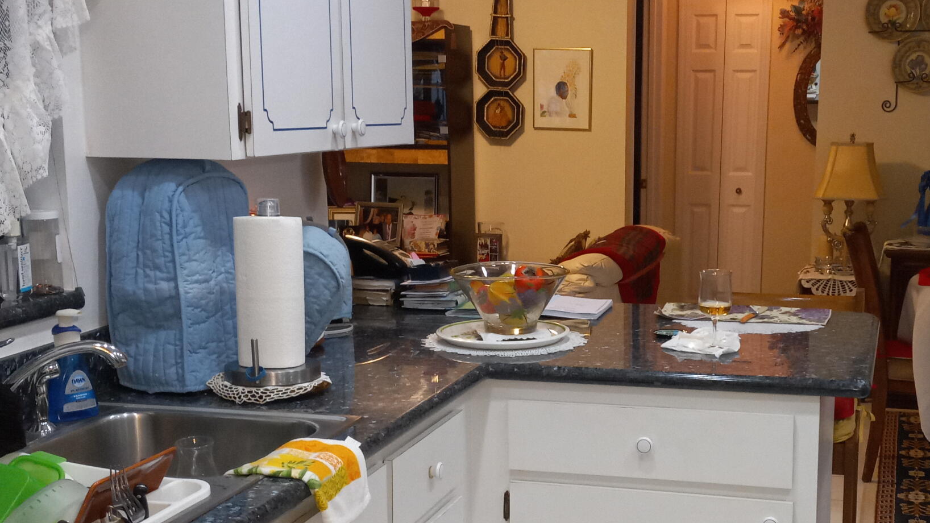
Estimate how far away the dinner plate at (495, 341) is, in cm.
313.3
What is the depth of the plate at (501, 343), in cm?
313.3
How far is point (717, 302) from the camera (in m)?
3.027
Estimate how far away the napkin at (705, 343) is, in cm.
302.7
